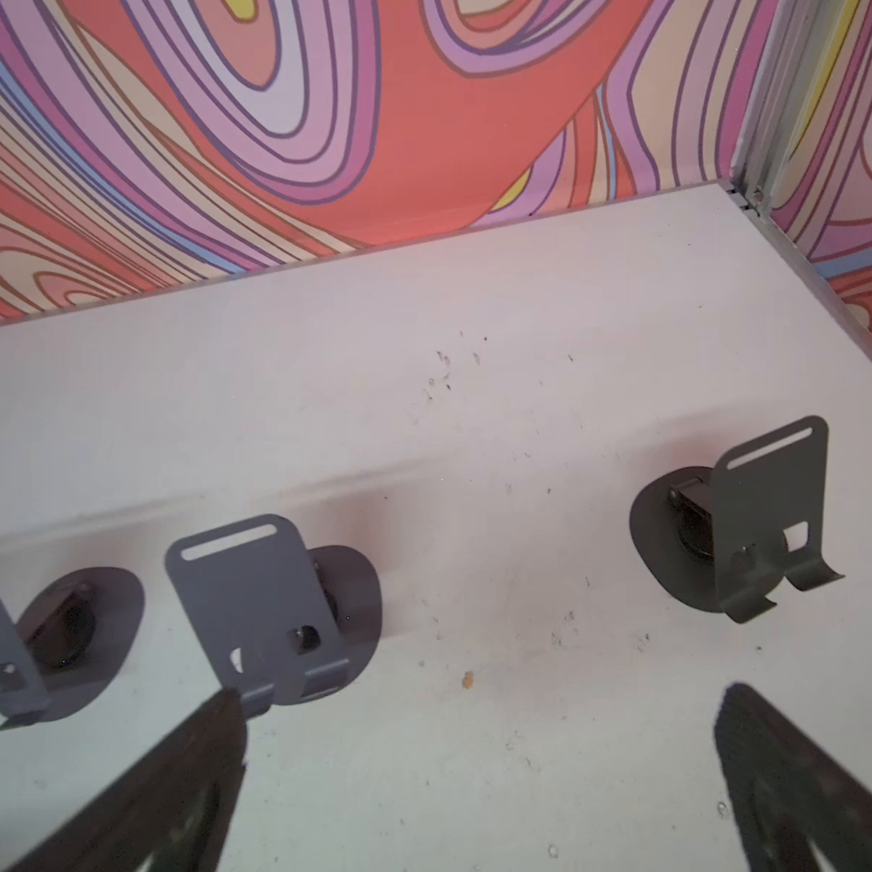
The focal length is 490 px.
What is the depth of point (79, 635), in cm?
28.8
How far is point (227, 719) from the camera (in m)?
0.092
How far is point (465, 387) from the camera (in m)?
0.379
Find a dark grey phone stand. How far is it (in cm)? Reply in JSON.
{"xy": [725, 522], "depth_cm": 21.7}
